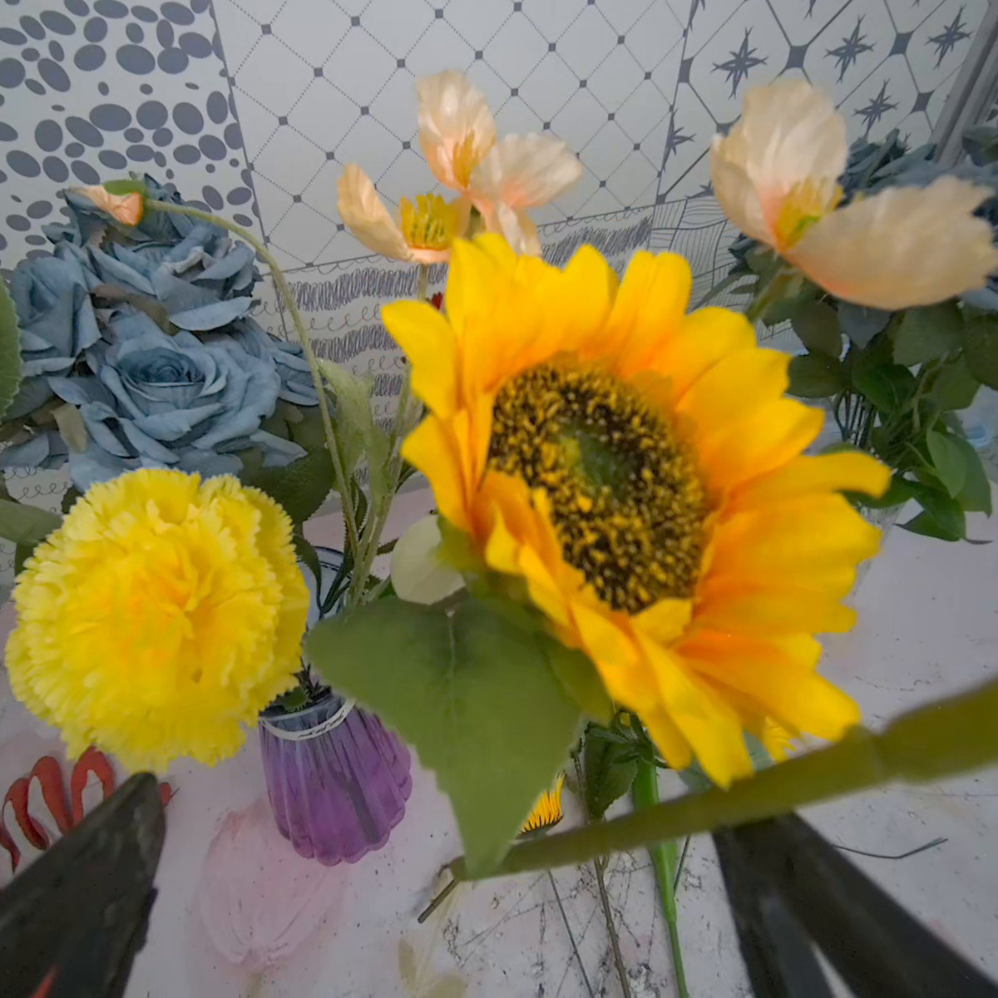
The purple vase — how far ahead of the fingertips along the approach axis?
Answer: Approximately 17 cm
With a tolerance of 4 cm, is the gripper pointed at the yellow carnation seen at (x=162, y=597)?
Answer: No
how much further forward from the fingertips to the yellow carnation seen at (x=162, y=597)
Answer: Approximately 6 cm
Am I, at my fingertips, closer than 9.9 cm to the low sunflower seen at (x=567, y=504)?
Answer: Yes
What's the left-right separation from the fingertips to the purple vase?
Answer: Left 6 cm
